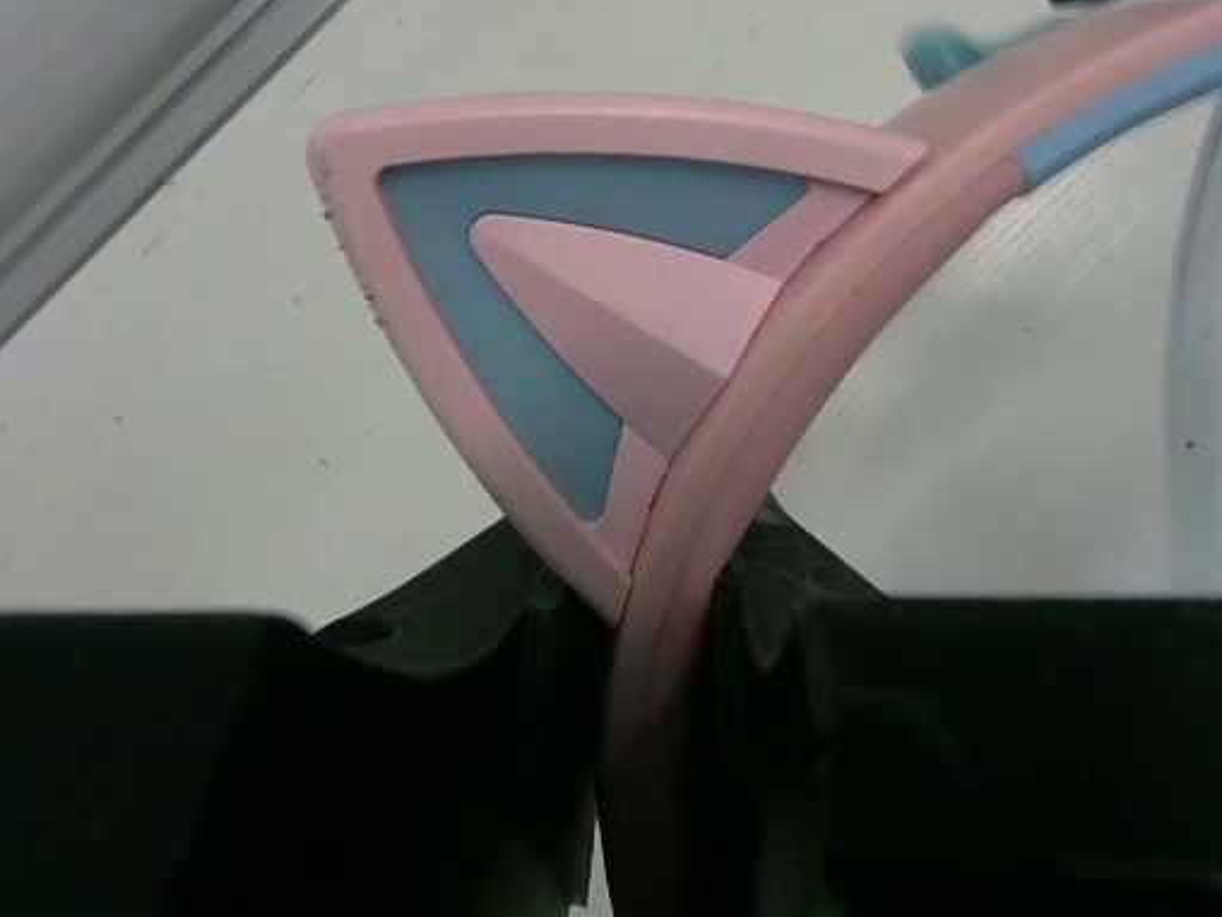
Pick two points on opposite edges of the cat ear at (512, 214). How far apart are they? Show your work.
Actual size ≈ 4.0 cm
Edges: (360, 114), (737, 362)
Size in the image = √((737 - 360)² + (362 - 114)²) = 451 px
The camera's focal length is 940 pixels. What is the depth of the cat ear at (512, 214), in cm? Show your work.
Depth = focal length × actual size / size in the image = 940 × 4.0 / 451 = 8.3 cm
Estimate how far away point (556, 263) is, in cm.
8.4
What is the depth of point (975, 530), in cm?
42.1
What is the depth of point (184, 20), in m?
0.50
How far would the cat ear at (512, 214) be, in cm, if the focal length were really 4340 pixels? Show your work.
Depth = focal length × actual size / size in the image = 4340 × 4.0 / 451 = 38.5 cm
